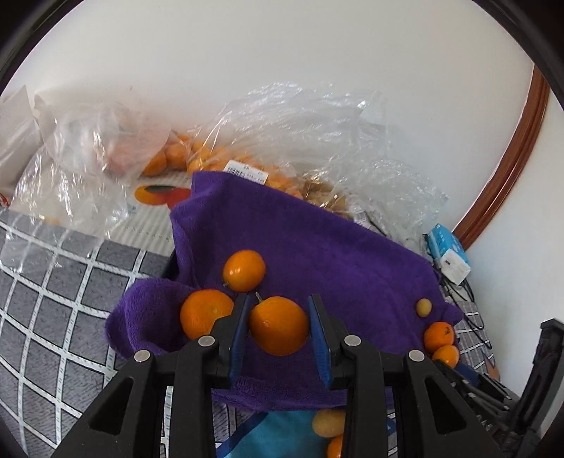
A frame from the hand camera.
**What is the distance between the camera and the purple towel at column 317, row 247?**
256 mm

**What is the distance between the camera and the round orange fruit at column 279, row 326?**
99 mm

**What is the distance between the camera and the surface at column 323, row 217?**
257 mm

**What is the distance between the camera and the surface at column 460, row 230?**
485 mm

**What is the distance between the camera and the surface at column 232, row 175?**
231 mm

